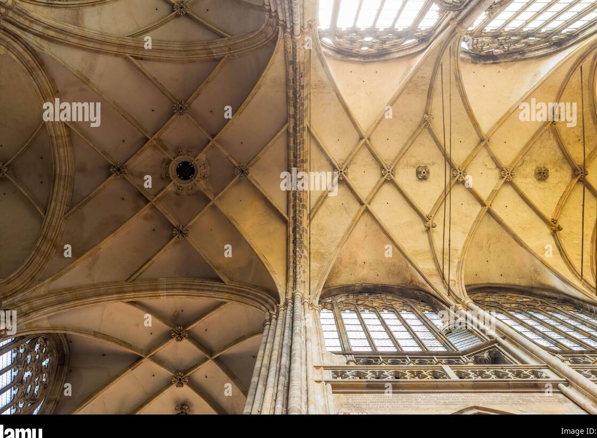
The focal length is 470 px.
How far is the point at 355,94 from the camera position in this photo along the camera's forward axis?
50.0 feet

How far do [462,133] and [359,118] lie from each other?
3.59 metres

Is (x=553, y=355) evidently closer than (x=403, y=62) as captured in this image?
Yes

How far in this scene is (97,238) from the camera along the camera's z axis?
47.7 feet

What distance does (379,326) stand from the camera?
482 inches

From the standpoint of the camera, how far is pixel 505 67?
49.7 feet

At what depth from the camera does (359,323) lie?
12.5 m

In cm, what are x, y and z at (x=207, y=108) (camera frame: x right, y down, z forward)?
(-280, -341, 1453)

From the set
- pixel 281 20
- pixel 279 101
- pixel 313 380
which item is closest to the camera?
pixel 313 380

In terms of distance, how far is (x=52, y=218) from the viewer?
14185mm

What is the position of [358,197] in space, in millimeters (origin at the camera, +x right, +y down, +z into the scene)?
(2013, -739, 15859)

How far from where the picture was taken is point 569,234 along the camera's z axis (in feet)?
52.8

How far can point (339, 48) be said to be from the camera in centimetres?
1470

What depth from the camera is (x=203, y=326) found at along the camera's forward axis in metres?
14.9

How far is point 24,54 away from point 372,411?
461 inches

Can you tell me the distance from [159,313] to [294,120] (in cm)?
722

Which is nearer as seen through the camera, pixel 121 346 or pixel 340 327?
pixel 340 327

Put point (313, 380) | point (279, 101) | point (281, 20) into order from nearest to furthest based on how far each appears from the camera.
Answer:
point (313, 380)
point (281, 20)
point (279, 101)

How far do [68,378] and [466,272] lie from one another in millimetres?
13136

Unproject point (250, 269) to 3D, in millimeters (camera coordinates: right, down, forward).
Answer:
(-1453, 1535, 14455)

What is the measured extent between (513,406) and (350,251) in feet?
28.4

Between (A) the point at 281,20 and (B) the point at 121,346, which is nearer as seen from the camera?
(A) the point at 281,20

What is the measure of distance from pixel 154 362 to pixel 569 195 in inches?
590
